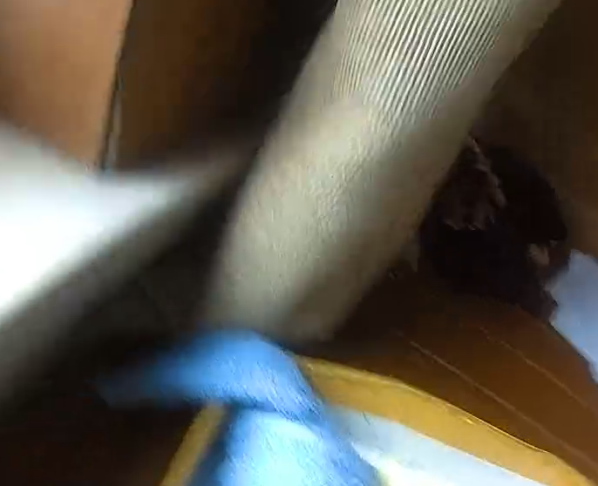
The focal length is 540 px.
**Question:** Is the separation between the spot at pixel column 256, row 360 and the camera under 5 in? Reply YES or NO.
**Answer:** NO

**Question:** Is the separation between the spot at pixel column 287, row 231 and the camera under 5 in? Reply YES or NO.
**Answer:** NO

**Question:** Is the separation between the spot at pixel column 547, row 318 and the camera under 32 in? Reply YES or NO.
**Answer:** YES

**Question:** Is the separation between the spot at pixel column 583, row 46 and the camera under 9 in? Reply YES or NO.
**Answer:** NO

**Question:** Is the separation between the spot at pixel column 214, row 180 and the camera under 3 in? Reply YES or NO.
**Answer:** NO

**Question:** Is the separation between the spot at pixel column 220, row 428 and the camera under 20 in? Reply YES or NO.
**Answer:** YES

